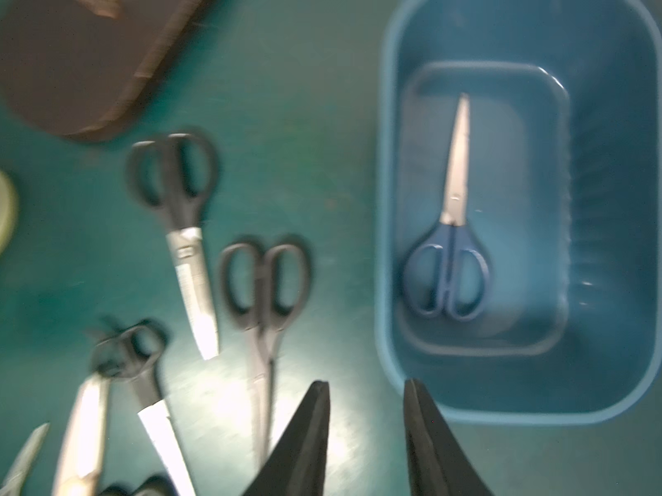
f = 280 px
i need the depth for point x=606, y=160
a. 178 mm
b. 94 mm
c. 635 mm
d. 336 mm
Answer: a
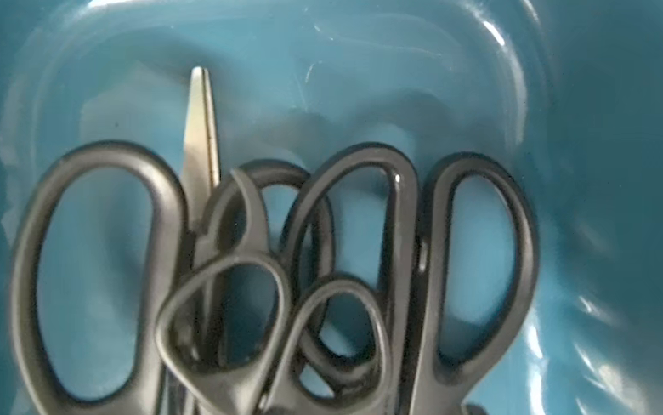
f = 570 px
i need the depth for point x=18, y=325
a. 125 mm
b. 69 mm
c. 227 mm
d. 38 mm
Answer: a
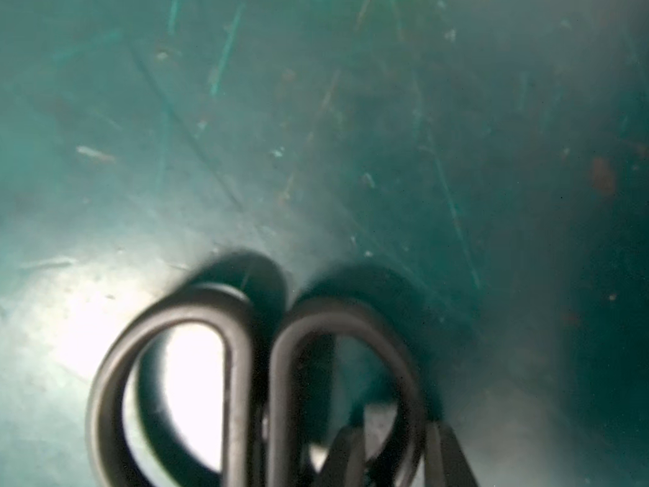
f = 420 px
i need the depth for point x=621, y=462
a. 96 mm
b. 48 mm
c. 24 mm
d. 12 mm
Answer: a
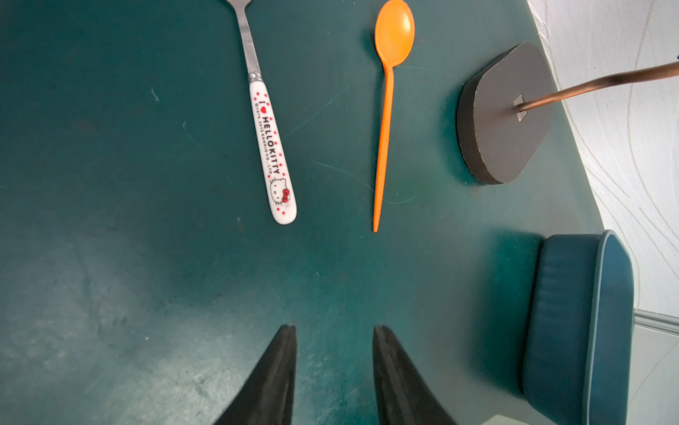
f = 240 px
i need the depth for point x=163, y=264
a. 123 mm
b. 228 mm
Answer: a
